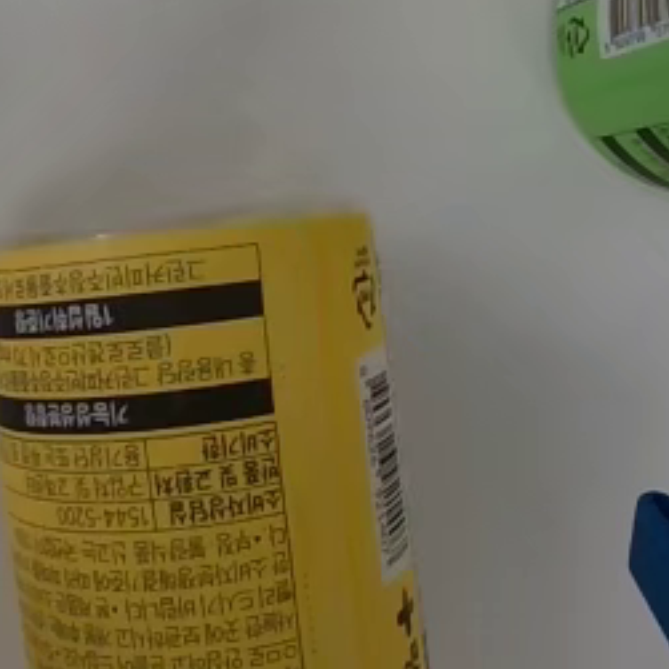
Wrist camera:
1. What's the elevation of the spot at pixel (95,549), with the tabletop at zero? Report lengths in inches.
2.3 in
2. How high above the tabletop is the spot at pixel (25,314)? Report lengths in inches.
2.1 in
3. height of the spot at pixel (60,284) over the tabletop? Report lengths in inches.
2.3 in
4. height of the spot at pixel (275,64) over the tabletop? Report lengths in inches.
0.0 in
